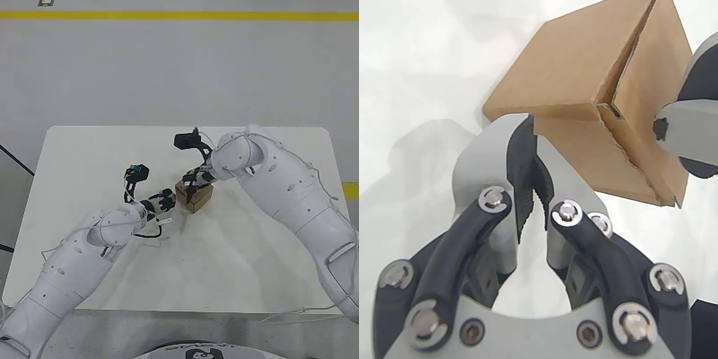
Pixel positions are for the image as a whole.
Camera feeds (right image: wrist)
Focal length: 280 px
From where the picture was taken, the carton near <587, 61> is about 11.9 cm away.
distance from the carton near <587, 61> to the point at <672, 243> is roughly 32.4 cm
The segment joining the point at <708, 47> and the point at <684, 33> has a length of 6.2 cm.
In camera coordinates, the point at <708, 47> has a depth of 9.1 cm.
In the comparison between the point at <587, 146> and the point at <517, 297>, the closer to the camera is the point at <587, 146>.
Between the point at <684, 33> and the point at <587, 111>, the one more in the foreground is the point at <587, 111>.
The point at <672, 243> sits 37.2 cm from the camera.
